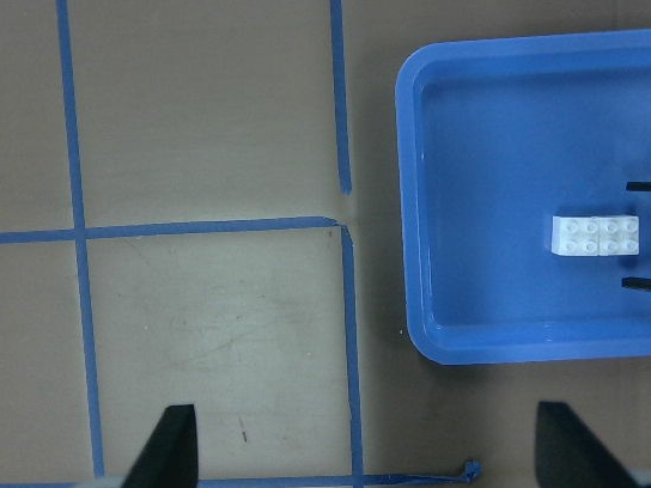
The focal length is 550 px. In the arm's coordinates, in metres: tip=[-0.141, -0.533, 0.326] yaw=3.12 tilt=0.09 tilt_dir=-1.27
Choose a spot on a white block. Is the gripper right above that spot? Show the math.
White block: pixel (577, 235)
Where the gripper would land: (354, 262)
Error right in the picture ≈ 0.189 m
Error up in the picture ≈ 0.022 m
Picture right, in the arm's axes = (cos(yaw), sin(yaw)) = (cos(3.12), sin(3.12)) = (-1.000, 0.022)
Picture up, in the arm's axes = (-sin(yaw), cos(yaw)) = (-0.022, -1.000)
Move = error right × picture right + error up × picture up = 0.189 × (-1.000, 0.022) + 0.022 × (-0.022, -1.000) = (-0.189, -0.018) m
Target = tip + move = (-0.141, -0.533) + (-0.189, -0.018) = (-0.330, -0.551) m
Distance to move = √((-0.189)² + (-0.018)²) = 0.190 m
Lined up (within 0.02 m)? 0.190 ≥ 0.02, so no
